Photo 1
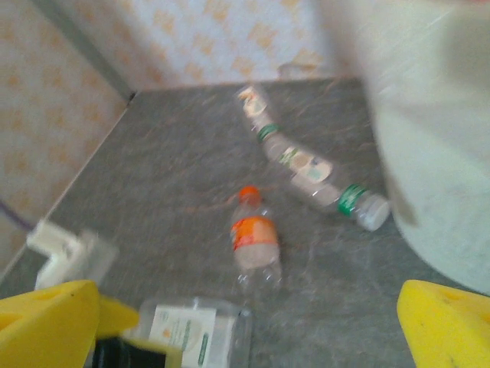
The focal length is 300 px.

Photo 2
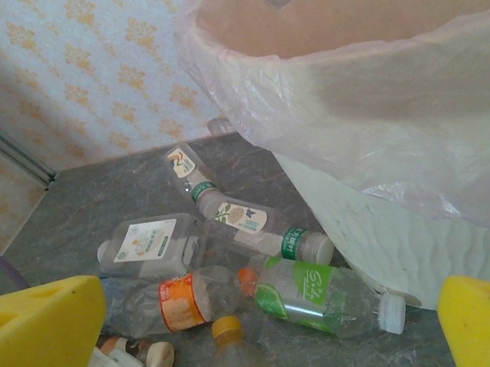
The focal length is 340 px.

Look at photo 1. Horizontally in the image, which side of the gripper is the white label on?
left

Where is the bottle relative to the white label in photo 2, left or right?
right

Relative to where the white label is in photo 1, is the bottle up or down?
up

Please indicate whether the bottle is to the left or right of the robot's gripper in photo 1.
right

